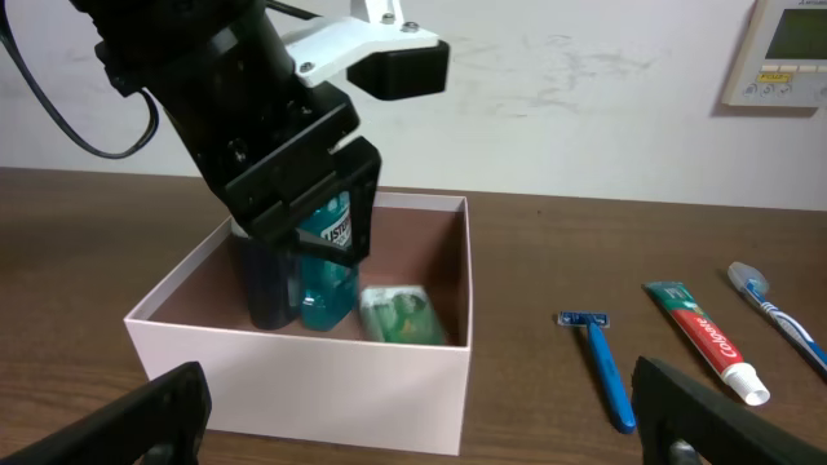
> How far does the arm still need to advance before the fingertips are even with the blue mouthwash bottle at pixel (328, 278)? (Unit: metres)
0.219 m
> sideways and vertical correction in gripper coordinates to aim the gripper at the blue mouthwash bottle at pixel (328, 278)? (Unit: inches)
left 2.6 in, down 4.1 in
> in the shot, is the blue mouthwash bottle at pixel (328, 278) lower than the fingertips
no
